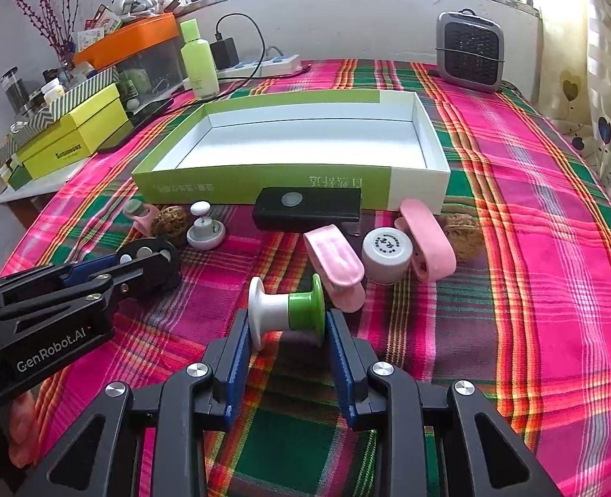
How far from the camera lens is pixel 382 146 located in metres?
0.23

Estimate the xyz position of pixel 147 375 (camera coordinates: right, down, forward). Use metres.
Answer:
(-0.085, 0.070, 0.121)

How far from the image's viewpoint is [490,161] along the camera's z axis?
0.20 metres

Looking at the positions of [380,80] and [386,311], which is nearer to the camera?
[386,311]

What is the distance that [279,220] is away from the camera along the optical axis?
0.16 meters

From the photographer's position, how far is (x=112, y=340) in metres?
0.14

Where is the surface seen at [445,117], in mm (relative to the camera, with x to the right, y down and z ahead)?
(165, -150, 266)

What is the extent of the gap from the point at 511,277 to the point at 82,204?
0.42 meters

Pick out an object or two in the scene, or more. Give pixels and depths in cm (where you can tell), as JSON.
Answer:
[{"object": "pink-green plaid tablecloth", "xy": [535, 283]}, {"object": "white-and-green spool", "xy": [286, 308], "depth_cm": 11.2}]

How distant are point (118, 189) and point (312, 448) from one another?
309 millimetres

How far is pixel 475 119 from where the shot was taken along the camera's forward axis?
264mm

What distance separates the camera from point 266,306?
11.2 centimetres

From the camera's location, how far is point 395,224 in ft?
0.52

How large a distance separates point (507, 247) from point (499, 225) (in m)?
0.02

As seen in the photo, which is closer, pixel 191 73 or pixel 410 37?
pixel 191 73

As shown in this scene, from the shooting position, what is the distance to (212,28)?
1.707 ft

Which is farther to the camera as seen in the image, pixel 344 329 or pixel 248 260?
pixel 248 260

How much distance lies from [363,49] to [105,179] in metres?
0.60
